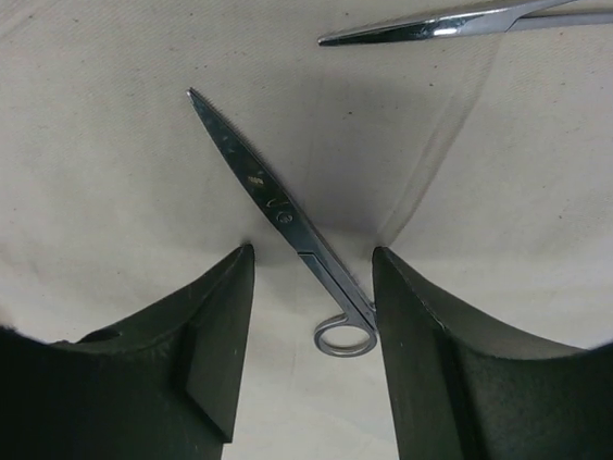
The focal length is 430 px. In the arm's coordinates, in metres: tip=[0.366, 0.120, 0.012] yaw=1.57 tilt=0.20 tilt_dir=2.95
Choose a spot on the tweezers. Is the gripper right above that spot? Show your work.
Tweezers: at (499, 16)
Spot straight below the gripper: (312, 257)
Gap right in the picture: about 0.043 m
Gap up in the picture: about 0.081 m
Picture right, in the arm's axes = (cos(yaw), sin(yaw)) = (cos(1.57), sin(1.57)) = (0.001, 1.000)
Picture up, in the arm's axes = (-sin(yaw), cos(yaw)) = (-1.000, 0.001)
Move = gap right * picture right + gap up * picture up = 0.043 * (0.001, 1.000) + 0.081 * (-1.000, 0.001) = (-0.081, 0.043) m
Goal = tip + move = (0.366, 0.120) + (-0.081, 0.043) = (0.285, 0.163) m
Length of the move = sqrt((-0.081)^2 + 0.043^2) = 0.092 m
Lined up (within 0.02 m)? 0.092 >= 0.02, so no
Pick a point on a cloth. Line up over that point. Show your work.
Cloth: at (492, 156)
Spot straight below the gripper: (312, 257)
Gap right in the picture: about 0.052 m
Gap up in the picture: about 0.042 m
Picture right, in the arm's axes = (cos(yaw), sin(yaw)) = (cos(1.57), sin(1.57)) = (0.001, 1.000)
Picture up, in the arm's axes = (-sin(yaw), cos(yaw)) = (-1.000, 0.001)
Move = gap right * picture right + gap up * picture up = 0.052 * (0.001, 1.000) + 0.042 * (-1.000, 0.001) = (-0.042, 0.052) m
Goal = tip + move = (0.366, 0.120) + (-0.042, 0.052) = (0.324, 0.172) m
Length of the move = sqrt((-0.042)^2 + 0.052^2) = 0.067 m
Lined up before moving (within 0.02 m)? 0.067 >= 0.02, so no
